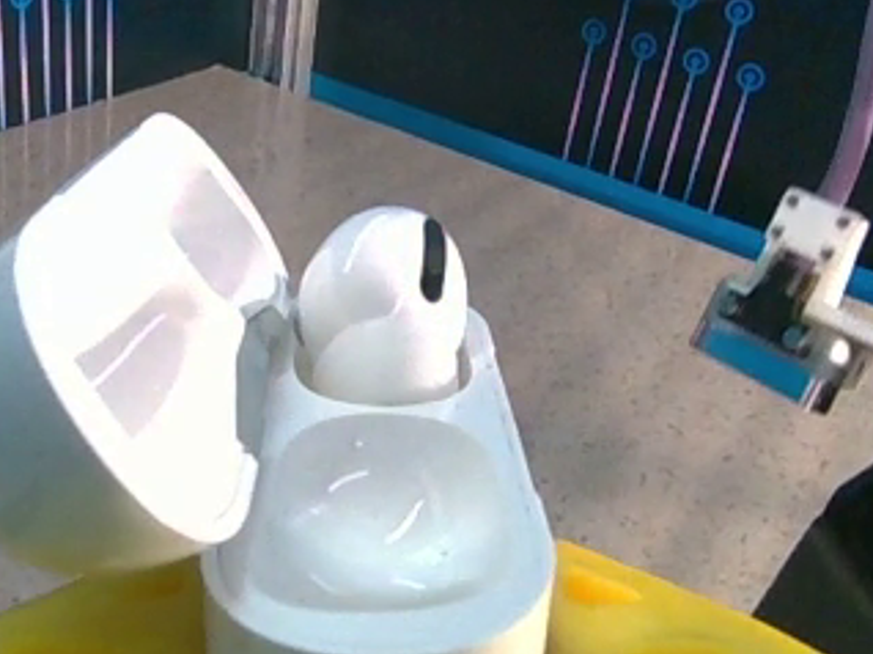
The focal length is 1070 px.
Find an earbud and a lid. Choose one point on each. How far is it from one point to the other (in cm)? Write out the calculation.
Earbud: at (380, 311), depth: about 8.7 cm
Lid: at (94, 454), depth: about 5.1 cm
Difference in the image plane: about 1.5 cm
Depth difference = 8.7 - 5.1 = 3.6 cm
Distance = sqrt(difference in the image plane^2 + depth difference^2) = sqrt(1.5^2 + 3.6^2) = 3.9 cm
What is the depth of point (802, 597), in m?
0.259
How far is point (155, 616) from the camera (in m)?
0.071
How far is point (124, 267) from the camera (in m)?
0.071
